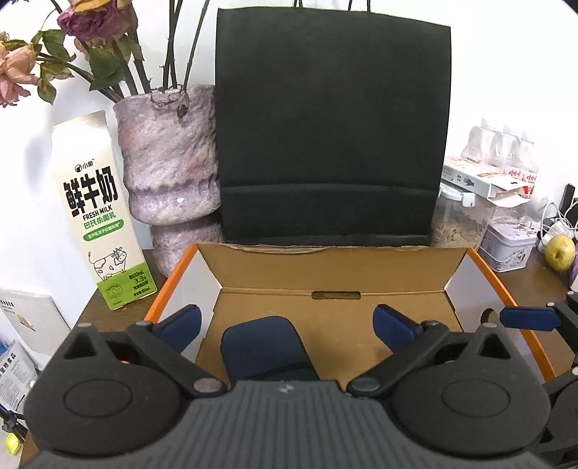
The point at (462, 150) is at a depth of 0.370 meters.
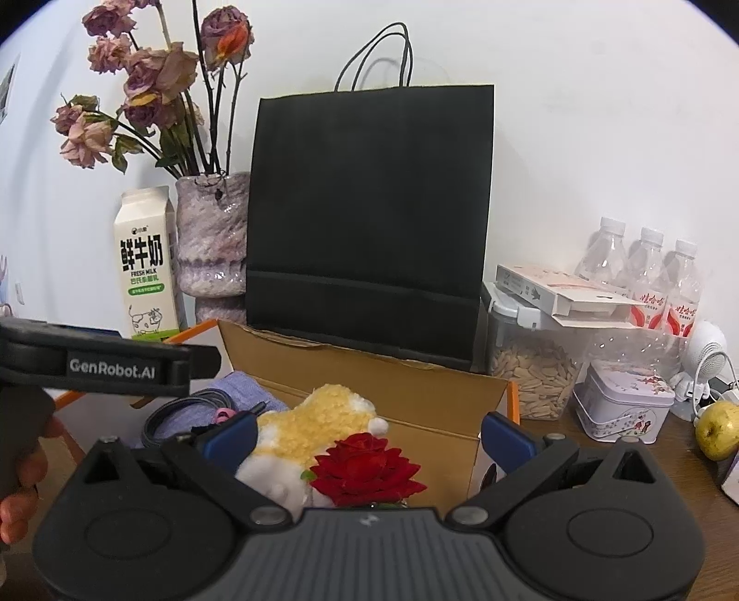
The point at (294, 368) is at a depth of 0.349 meters.
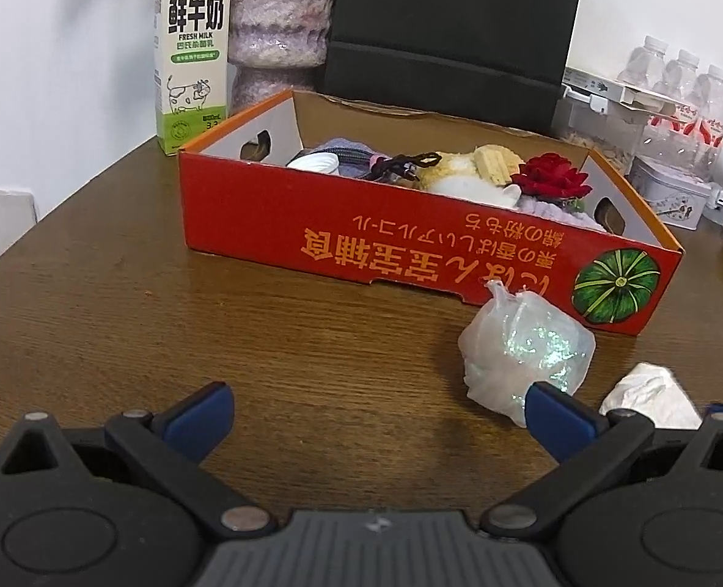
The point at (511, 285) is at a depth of 0.265 meters.
